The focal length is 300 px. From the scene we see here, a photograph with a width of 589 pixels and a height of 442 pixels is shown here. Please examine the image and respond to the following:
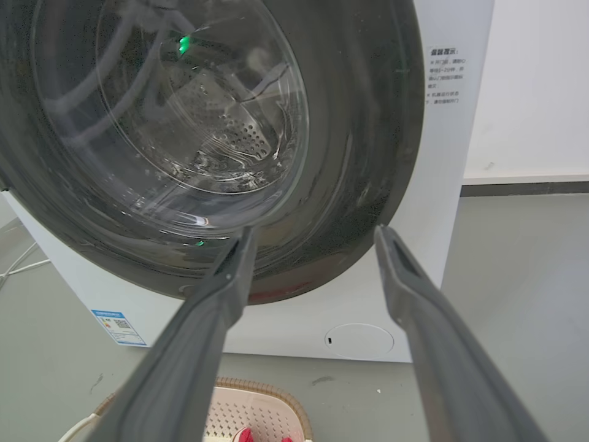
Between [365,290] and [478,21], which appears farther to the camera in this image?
[365,290]

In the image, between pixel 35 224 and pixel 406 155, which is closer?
pixel 406 155

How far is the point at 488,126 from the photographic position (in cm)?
82.2

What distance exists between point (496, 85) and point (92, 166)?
2.995 ft

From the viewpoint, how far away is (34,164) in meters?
0.373

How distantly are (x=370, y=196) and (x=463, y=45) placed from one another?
15.0 centimetres

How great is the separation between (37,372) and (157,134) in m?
0.654

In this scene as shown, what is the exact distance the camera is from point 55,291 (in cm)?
89.1

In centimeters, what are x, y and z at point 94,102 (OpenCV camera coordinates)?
(-24.1, -14.4, 37.0)

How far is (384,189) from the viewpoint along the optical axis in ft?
0.927

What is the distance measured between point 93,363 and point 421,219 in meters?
0.738

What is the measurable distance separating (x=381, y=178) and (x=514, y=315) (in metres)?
0.539

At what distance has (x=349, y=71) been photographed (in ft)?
0.794

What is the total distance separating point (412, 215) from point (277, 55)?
224mm

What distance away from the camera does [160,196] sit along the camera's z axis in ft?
1.405

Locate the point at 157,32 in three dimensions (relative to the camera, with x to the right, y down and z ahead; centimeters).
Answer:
(-14.6, -20.1, 32.2)

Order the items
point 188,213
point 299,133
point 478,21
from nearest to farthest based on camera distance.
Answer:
point 478,21
point 299,133
point 188,213

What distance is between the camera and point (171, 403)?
0.068 m

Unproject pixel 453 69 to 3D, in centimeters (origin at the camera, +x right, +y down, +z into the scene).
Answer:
(13.9, -13.3, 25.5)

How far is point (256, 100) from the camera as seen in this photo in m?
0.344

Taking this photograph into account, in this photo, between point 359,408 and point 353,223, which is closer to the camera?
point 353,223

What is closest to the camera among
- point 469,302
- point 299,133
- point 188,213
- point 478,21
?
point 478,21

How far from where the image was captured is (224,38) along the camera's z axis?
1.011 ft
